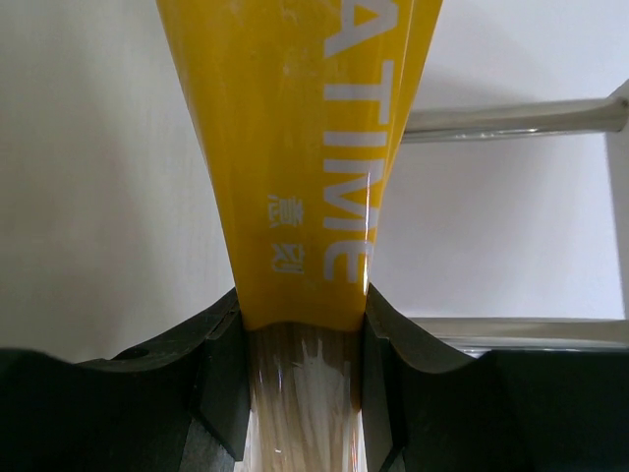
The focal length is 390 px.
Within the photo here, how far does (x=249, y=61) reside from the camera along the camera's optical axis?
7.2 cm

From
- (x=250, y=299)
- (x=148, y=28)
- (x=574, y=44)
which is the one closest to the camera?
(x=250, y=299)

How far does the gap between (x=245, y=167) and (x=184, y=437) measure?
52mm

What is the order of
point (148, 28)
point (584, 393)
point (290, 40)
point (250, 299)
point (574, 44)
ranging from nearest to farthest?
point (584, 393), point (290, 40), point (250, 299), point (148, 28), point (574, 44)

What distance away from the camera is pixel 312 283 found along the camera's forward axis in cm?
9.5

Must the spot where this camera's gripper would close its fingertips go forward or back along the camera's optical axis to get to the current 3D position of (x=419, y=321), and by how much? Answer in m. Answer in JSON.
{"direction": "forward", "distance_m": 0.134}

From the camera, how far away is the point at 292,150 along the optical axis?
80 millimetres

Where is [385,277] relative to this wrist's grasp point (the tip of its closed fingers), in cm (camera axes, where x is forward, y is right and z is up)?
(22.0, 6.5, -2.3)

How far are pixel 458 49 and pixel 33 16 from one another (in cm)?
30.8

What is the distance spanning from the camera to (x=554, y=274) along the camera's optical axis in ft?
1.12

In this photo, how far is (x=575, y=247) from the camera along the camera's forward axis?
13.19 inches

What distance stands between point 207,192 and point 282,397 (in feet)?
0.51

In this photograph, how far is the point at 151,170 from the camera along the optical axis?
7.12 inches

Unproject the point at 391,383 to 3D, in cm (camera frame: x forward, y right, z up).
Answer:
(6.0, 1.1, -2.3)

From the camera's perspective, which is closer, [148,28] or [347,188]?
[347,188]

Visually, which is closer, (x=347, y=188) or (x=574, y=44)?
(x=347, y=188)

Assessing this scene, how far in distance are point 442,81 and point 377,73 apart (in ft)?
0.96

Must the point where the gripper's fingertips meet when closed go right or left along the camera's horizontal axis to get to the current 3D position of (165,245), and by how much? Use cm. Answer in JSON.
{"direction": "left", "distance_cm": 7.2}

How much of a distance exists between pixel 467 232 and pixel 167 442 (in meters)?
0.33

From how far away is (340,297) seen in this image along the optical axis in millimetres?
97

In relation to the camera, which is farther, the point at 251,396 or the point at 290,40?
the point at 251,396

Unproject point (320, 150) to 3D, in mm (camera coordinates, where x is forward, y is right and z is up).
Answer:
(80, -1, 17)

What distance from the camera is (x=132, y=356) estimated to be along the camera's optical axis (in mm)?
72

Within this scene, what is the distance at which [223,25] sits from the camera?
0.07 meters

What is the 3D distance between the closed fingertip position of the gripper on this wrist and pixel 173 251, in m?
0.09

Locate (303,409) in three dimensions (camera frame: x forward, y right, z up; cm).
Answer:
(10.7, -0.6, -4.9)
